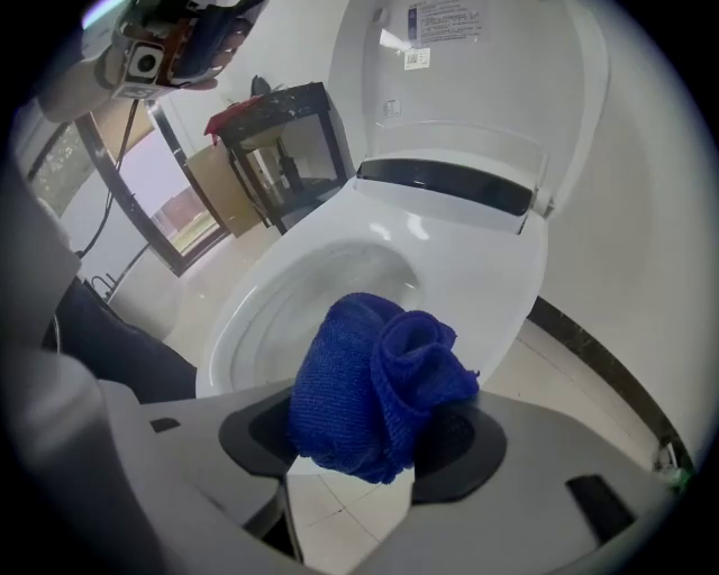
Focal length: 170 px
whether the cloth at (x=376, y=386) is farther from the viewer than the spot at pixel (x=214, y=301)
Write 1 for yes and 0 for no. 0
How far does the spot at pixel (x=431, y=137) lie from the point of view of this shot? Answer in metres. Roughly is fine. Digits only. 0.24
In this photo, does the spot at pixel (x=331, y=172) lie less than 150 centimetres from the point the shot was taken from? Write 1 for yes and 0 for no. 1
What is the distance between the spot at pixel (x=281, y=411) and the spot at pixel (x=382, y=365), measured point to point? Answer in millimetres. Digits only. 53
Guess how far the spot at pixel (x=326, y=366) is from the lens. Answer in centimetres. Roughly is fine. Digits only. 7
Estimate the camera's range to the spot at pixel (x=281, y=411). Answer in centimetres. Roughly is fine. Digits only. 6
